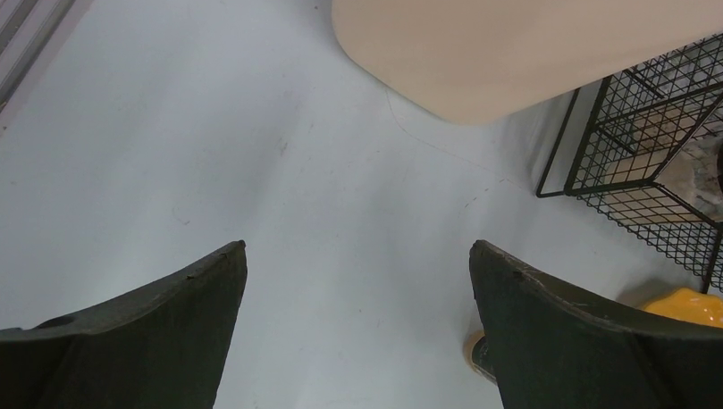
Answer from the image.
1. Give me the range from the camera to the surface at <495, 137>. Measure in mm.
The camera is 369 mm from the surface at <495, 137>.
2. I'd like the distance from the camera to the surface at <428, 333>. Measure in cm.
33.2 cm, roughly.
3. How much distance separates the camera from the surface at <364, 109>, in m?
Somewhere near 0.334 m.
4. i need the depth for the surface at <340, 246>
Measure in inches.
Estimated at 12.5 in.
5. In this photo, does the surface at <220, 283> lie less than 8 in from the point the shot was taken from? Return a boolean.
True
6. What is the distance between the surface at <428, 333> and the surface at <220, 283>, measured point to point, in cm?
My estimate is 25.0 cm.
